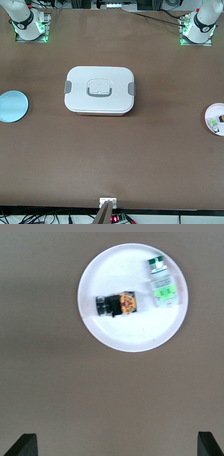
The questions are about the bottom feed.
Any idea how wide the small white plate @ (127, 333) is in inches? Answer: 7.4 inches
